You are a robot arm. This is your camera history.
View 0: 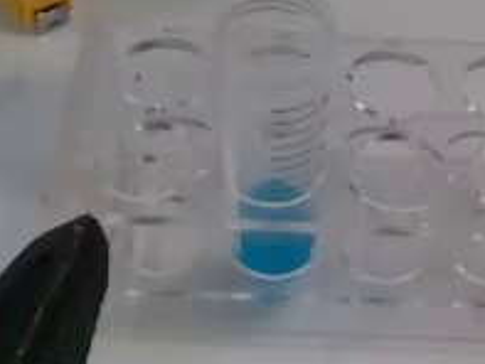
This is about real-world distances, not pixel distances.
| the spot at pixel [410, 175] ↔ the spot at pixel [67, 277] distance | 0.155 m |
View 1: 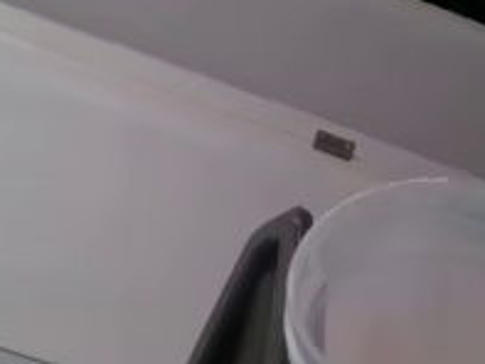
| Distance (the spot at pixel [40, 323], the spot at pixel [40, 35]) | 0.355 m |
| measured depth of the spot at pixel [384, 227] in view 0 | 0.242 m |
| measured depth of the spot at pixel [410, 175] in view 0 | 0.240 m |
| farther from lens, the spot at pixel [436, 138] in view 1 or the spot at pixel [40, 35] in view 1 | The spot at pixel [436, 138] in view 1 |
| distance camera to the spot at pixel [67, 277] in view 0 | 0.103 m |
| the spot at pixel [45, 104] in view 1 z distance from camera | 0.864 m |
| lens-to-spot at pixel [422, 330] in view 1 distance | 0.103 m |
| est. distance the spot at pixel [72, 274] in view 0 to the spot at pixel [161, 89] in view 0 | 0.161 m |
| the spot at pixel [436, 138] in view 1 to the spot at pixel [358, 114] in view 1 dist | 0.109 m |
